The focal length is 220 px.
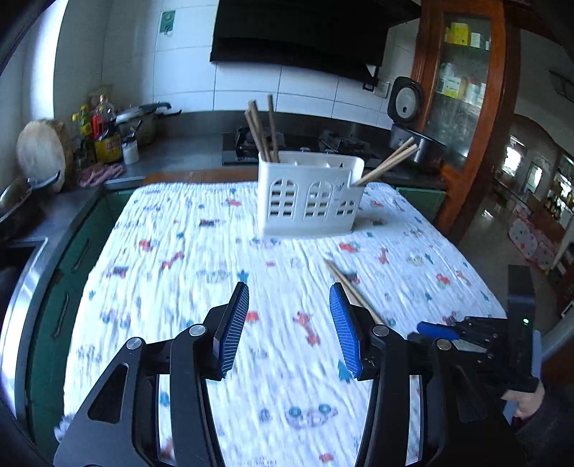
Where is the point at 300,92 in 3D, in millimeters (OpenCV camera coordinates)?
(56, -743, 1016)

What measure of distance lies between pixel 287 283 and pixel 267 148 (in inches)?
7.84

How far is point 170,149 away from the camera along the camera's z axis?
2.563 feet

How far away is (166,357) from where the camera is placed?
0.215ft

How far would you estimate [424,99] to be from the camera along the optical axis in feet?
3.28

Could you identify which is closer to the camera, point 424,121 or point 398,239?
point 398,239

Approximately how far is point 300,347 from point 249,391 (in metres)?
0.08

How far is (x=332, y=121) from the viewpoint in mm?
1138

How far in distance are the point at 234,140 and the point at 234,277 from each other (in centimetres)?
77.8

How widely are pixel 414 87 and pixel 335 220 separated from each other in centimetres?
115.7

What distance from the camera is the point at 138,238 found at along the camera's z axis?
1.161 feet

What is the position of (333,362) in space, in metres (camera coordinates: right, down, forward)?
(0.053, 0.158, 0.231)

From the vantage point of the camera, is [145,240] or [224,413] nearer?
[224,413]

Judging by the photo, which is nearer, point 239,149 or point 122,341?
point 122,341

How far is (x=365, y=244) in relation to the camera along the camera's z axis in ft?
1.39

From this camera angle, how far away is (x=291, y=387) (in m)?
0.20

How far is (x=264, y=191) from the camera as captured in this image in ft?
1.14

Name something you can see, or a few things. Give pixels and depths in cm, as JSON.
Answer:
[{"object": "printed tablecloth", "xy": [172, 287], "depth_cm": 28.4}, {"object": "white utensil caddy", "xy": [308, 195], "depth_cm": 36.2}]
